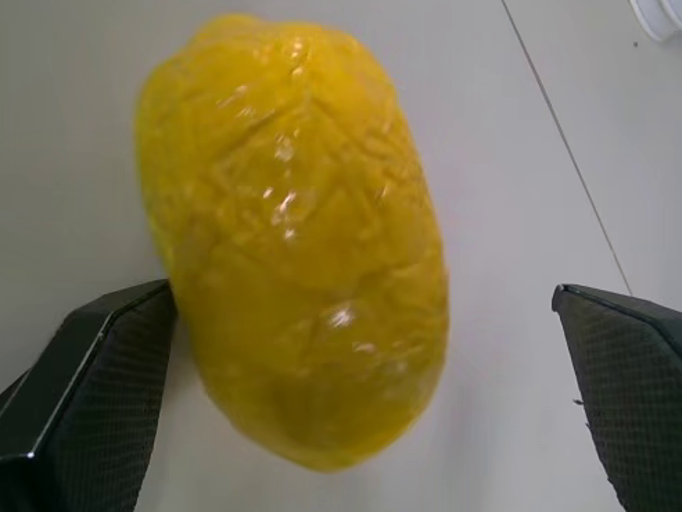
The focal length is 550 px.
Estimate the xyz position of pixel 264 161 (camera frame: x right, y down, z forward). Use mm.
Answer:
(-10, -13, 73)

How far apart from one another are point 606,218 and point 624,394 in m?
0.201

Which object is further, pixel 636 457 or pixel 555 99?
pixel 555 99

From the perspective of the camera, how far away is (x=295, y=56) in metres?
0.077

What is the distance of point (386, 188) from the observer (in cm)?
7.9

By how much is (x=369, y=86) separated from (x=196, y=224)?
0.033 metres

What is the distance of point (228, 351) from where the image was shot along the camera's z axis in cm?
7.7

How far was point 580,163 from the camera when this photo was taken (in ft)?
0.821

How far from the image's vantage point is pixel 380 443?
0.086 metres

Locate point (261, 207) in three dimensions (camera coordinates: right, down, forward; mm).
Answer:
(-11, -6, 73)

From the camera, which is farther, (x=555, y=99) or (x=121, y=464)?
(x=555, y=99)

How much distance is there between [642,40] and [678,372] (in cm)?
33.7

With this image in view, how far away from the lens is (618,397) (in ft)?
0.271

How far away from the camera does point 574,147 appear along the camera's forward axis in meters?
0.248

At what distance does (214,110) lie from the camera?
0.244 feet

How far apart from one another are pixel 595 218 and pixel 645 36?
0.165m

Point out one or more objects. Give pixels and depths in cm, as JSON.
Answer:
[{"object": "lemon", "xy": [298, 239], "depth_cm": 7.3}]
